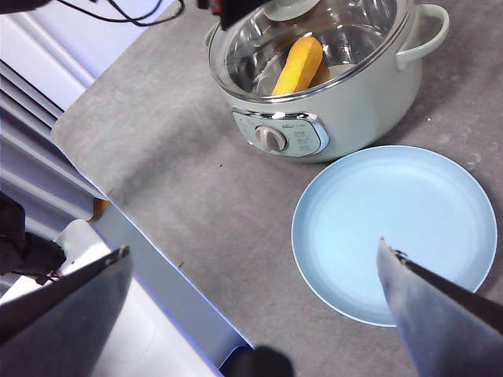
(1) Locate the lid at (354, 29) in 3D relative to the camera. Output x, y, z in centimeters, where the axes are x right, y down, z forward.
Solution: [12.8, -21.1, 47.4]
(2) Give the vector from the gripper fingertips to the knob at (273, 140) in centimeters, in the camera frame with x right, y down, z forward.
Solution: [1.8, -8.0, 27.8]
